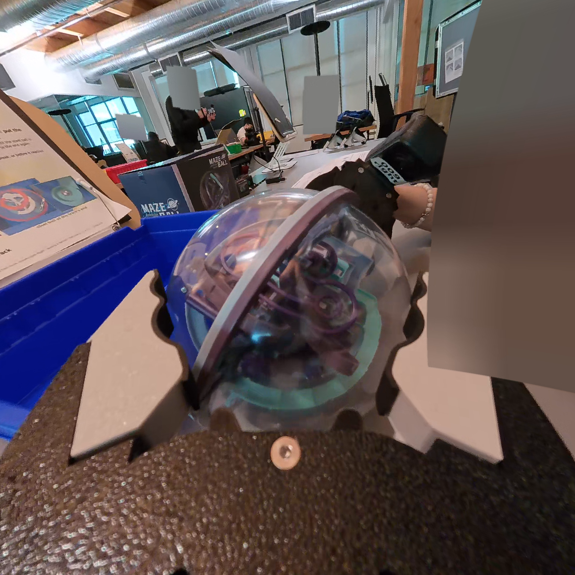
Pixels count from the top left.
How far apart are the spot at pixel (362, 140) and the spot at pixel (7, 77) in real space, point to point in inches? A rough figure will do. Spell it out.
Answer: Two hundred eighty-eight inches.
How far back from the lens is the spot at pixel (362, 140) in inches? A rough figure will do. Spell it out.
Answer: Sixty inches.
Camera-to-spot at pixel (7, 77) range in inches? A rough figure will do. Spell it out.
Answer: One hundred eighty-two inches.
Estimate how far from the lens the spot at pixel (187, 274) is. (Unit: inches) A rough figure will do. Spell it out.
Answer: Five inches.
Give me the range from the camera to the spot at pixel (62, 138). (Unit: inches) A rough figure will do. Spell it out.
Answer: Fifteen inches.
